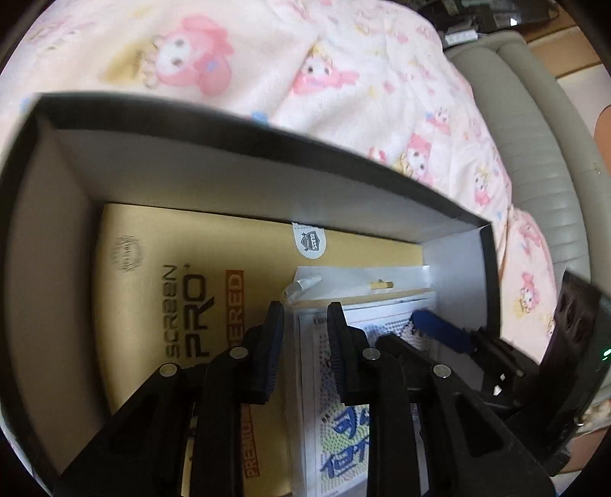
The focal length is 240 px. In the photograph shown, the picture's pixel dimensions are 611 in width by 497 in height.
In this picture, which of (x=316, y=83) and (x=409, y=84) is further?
(x=409, y=84)

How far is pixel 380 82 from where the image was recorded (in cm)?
25.7

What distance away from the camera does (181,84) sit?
122 mm

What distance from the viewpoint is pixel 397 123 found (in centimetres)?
24.8

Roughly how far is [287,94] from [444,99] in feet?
1.578

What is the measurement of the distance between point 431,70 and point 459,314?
650 millimetres

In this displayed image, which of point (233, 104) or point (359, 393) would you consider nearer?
point (359, 393)

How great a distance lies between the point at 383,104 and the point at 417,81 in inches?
11.06

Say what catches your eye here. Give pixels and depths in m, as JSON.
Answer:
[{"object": "pink cartoon-print blanket", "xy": [343, 77], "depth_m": 0.210}, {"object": "gold screen protector pack", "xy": [152, 267], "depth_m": 0.106}]

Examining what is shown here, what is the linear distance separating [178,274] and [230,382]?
0.242ft

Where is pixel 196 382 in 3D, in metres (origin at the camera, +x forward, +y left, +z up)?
(0.061, 0.035, -0.042)

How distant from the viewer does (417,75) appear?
39.0 cm

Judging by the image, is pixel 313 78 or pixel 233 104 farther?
pixel 313 78

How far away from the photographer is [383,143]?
0.239 meters

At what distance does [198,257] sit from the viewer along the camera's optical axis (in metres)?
0.119

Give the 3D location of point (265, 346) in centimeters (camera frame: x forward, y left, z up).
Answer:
(8.0, 1.4, -3.5)

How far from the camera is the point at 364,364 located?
7.0cm

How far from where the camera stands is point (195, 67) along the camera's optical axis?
0.124m
